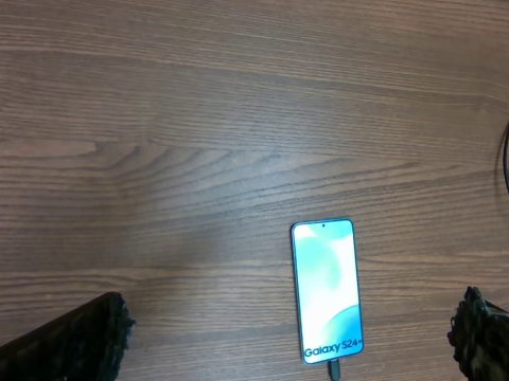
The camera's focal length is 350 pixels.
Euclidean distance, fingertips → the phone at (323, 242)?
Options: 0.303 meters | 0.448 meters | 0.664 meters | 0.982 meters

0.303 meters

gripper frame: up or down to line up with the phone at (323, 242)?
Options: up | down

down

